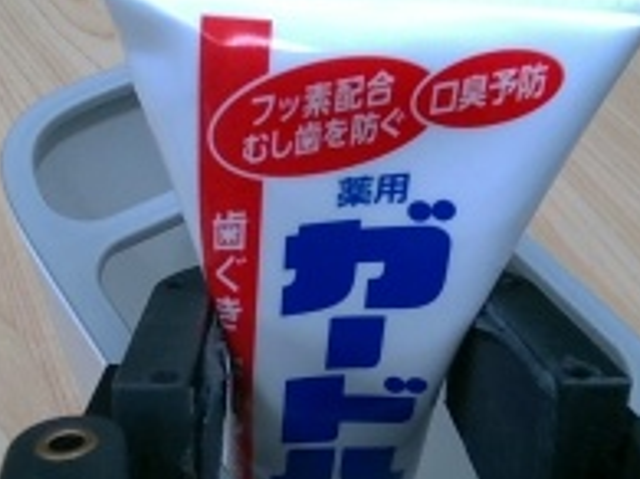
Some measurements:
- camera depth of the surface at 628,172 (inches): 13
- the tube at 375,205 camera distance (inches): 3
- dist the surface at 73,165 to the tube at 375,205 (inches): 4
